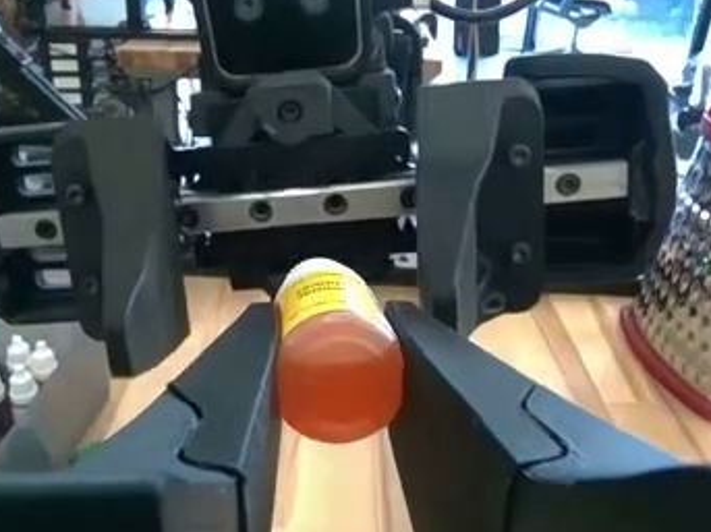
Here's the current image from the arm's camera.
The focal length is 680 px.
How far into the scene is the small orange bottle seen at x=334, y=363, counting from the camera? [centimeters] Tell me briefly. The camera is separated from the small orange bottle seen at x=334, y=363 by 9 centimeters.
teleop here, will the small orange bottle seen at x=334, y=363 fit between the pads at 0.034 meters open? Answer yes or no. Yes.
